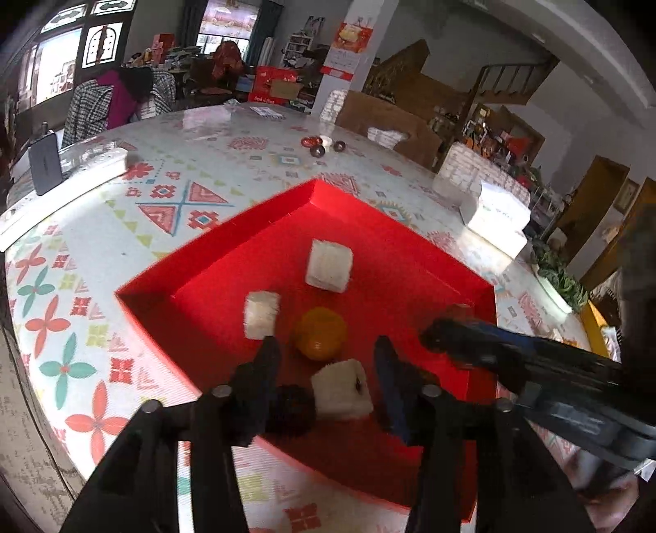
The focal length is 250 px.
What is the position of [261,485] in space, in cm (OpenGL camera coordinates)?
(-3.4, -10.8, -9.4)

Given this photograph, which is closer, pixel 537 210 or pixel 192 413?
pixel 192 413

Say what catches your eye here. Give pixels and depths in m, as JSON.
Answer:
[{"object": "patterned table", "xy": [122, 229], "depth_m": 0.174}]

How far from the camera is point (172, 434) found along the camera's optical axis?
64 mm

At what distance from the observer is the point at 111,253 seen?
154 mm

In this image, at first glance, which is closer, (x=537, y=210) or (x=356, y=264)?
(x=356, y=264)

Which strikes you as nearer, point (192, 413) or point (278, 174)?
point (192, 413)

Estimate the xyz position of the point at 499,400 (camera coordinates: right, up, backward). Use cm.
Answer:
(6.2, -4.4, -6.7)

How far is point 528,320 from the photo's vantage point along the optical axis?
28.0cm

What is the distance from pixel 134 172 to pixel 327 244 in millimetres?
283

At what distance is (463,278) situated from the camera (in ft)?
0.798

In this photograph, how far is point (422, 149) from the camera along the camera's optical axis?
0.801m

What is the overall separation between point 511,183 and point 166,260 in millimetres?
1075

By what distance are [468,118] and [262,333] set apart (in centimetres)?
318.5

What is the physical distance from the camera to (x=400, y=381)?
8.6cm

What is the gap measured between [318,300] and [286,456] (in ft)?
0.393

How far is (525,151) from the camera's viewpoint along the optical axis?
2.051 meters

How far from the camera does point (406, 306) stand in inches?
8.43
